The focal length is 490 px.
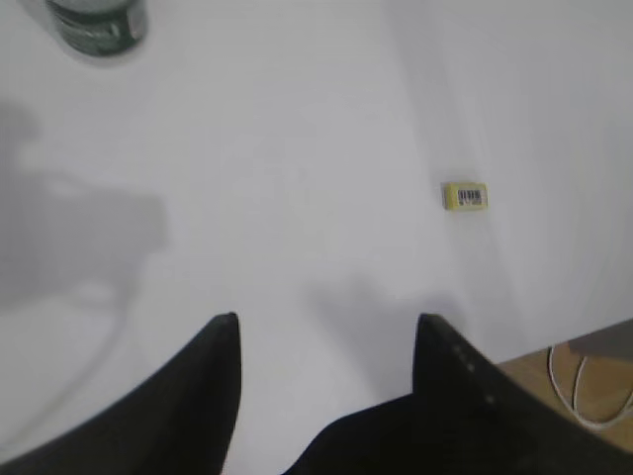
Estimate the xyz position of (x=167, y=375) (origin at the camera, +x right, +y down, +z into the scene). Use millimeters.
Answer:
(-27, 28, 88)

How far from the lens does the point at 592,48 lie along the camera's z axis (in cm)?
46.8

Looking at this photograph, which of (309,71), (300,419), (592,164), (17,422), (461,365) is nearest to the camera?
(461,365)

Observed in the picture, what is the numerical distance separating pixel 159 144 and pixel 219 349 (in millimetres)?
273

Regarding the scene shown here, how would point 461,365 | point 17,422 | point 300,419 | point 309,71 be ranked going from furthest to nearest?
point 309,71 > point 300,419 > point 17,422 > point 461,365

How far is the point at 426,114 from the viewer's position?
40.7 cm

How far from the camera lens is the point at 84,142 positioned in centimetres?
33.0

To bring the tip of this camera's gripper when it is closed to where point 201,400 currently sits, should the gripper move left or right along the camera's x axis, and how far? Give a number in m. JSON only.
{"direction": "left", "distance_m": 0.023}

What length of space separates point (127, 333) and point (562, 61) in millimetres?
436

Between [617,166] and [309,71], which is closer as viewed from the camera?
[309,71]

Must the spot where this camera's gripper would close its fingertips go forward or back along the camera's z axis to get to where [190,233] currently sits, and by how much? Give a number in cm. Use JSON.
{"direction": "forward", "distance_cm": 21.8}

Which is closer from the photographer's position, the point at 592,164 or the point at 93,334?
the point at 93,334

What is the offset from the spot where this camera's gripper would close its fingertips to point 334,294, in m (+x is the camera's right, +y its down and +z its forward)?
(0.011, 0.024, 0.238)

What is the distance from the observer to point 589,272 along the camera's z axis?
0.42 meters

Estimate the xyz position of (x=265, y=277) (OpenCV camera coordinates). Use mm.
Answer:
(-36, 41, 347)

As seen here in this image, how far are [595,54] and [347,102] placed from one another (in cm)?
26.2

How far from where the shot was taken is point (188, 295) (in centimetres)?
33.1

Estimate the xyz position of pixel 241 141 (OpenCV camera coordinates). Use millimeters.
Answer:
(-55, -58, 360)

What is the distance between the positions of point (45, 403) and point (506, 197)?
1.213 ft

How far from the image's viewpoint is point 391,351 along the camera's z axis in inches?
14.30

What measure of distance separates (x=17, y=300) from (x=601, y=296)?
0.45 metres

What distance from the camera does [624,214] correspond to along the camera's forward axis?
17.52 inches

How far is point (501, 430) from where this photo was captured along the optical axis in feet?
0.23

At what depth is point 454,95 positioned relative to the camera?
1.369 feet

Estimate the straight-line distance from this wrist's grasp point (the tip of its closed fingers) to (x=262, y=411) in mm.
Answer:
236

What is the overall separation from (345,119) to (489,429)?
0.33m

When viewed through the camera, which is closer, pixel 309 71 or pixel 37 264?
pixel 37 264
